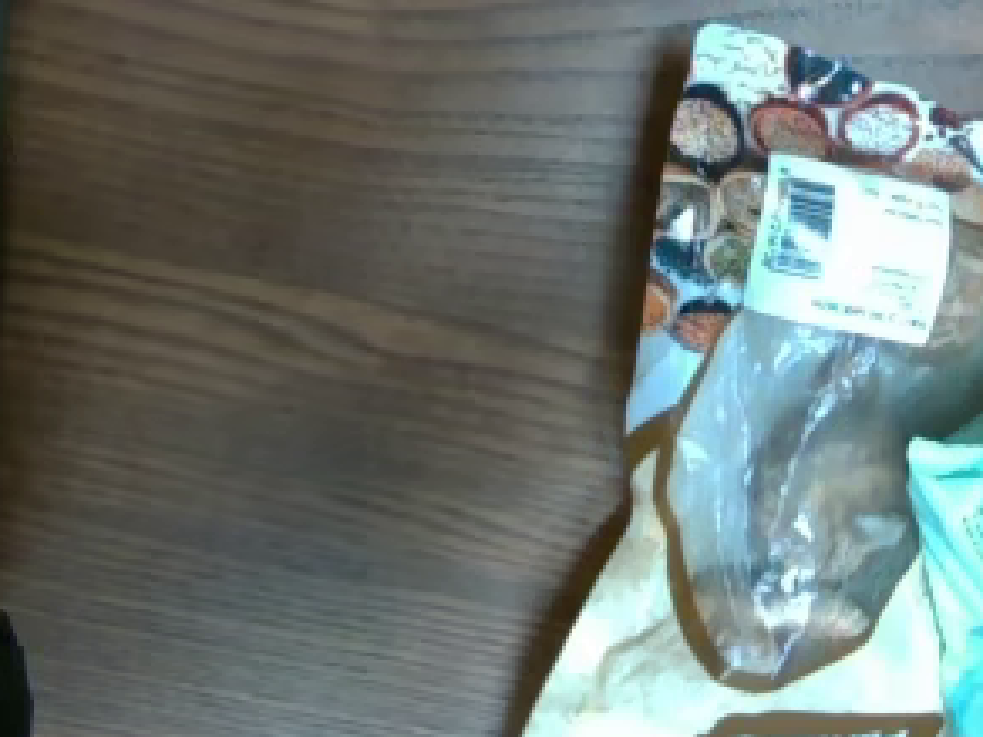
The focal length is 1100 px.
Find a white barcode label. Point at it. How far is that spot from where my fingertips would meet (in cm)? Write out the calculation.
Where the fingertips would meet: pixel (577, 674), depth ≈ 9.5 cm
White barcode label: pixel (846, 270), depth ≈ 27.5 cm
Forward = object depth − fingertip depth = 27.5 − 9.5 = 18.0 cm
Right of the fingertips ≈ 6.6 cm
Down from the fingertips ≈ -3.8 cm
Distance = √(forward² + right² + down²) = √(18.0² + 6.6² + (-3.8)²) = 19.5 cm
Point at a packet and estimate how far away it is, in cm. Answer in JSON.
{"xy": [863, 647], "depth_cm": 29.3}
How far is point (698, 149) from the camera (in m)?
0.278
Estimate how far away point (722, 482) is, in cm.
28.3
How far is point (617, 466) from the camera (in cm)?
31.0
